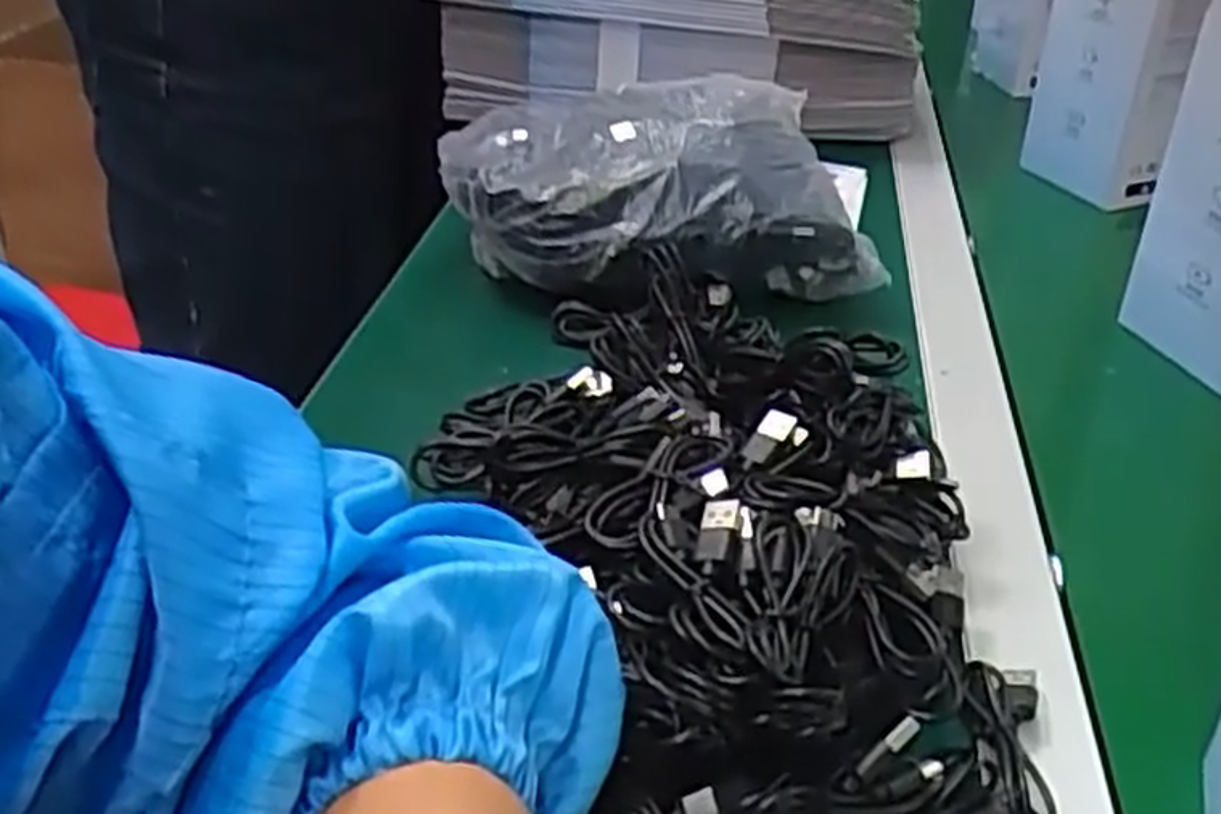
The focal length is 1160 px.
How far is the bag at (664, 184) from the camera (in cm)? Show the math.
Edges: (441, 184), (838, 189)
Actual size ≈ 22.4 cm
Apparent size = √((838 − 441)² + (189 − 184)²) = 397 px
Distance = focal length × actual size ÷ apparent size = 1160 × 22.4 ÷ 397 = 65.5 cm
